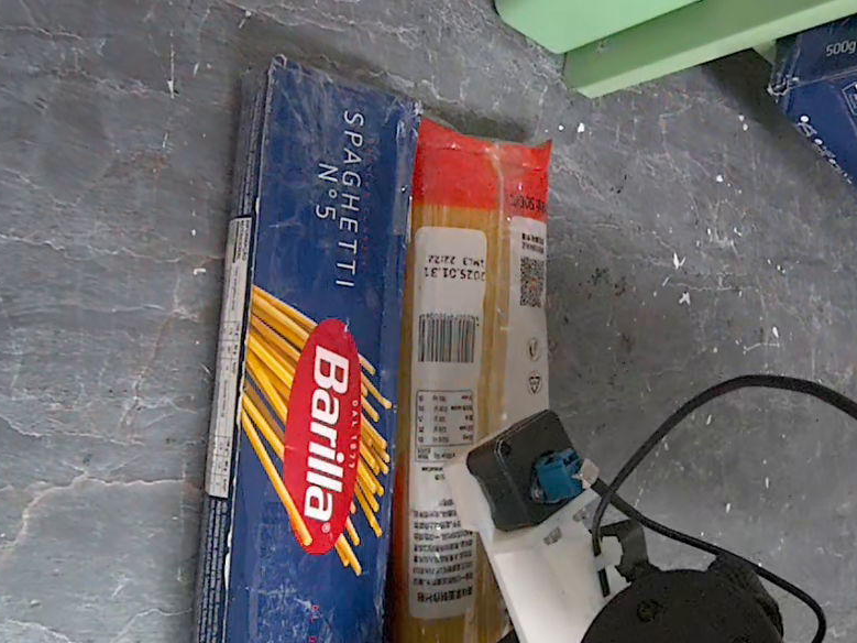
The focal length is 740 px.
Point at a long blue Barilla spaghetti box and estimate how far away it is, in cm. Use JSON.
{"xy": [297, 451], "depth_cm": 28.2}
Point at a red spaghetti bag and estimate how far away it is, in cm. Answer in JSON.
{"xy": [476, 314], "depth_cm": 34.4}
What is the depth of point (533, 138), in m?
0.413
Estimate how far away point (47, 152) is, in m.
0.265
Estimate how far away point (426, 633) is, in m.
0.320
